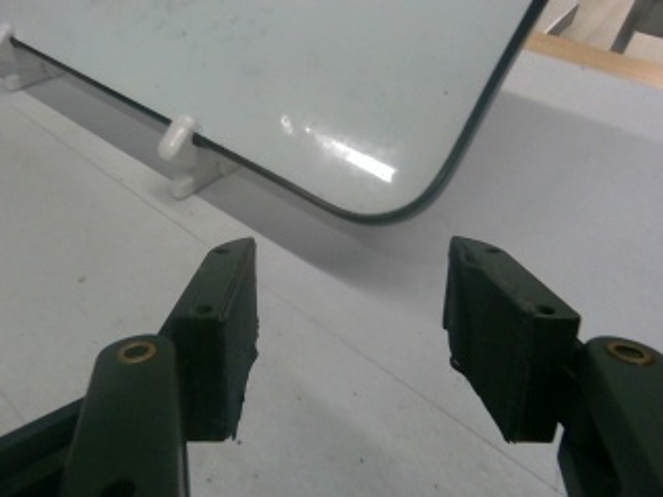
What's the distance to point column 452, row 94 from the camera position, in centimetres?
16.6

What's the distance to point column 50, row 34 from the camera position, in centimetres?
25.5

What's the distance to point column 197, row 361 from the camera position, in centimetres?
7.2

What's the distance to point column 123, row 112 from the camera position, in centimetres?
27.1

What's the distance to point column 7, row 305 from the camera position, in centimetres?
17.4

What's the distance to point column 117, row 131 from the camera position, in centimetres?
25.8

